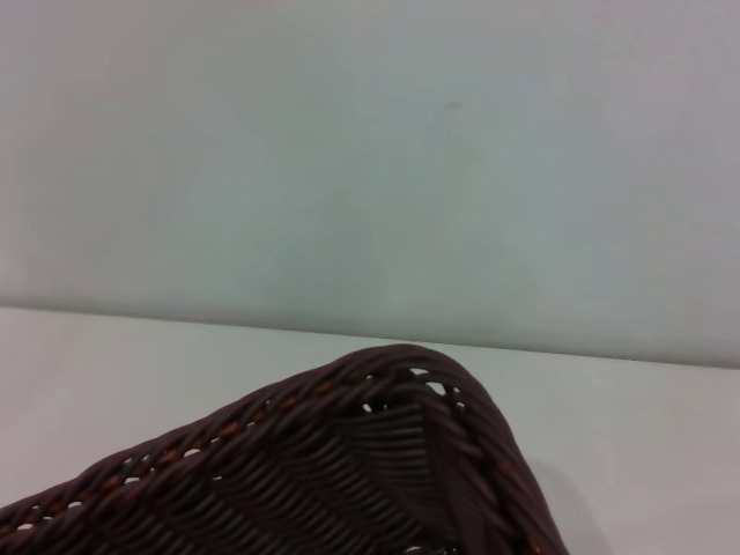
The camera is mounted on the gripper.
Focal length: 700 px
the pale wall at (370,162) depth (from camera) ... 40 centimetres
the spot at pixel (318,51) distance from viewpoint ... 35 centimetres
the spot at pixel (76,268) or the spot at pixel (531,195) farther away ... the spot at pixel (76,268)
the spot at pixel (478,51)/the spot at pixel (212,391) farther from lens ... the spot at pixel (212,391)
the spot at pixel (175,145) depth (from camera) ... 41 centimetres
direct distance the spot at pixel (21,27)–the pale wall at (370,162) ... 20 centimetres
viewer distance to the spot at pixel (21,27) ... 37 centimetres
